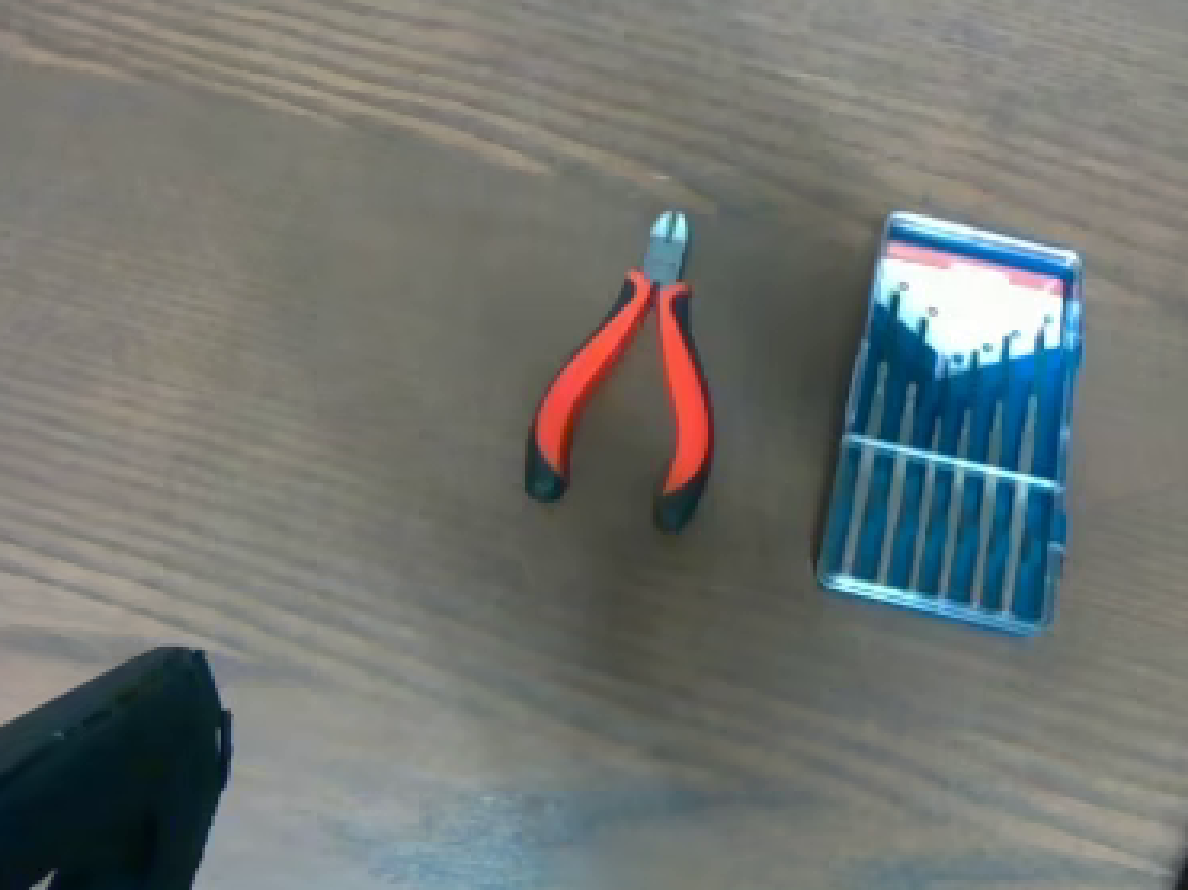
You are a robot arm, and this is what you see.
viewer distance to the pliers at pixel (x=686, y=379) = 0.334 meters
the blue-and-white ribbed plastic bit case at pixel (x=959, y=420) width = 0.071 meters
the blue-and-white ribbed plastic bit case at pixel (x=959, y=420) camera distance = 0.334 meters
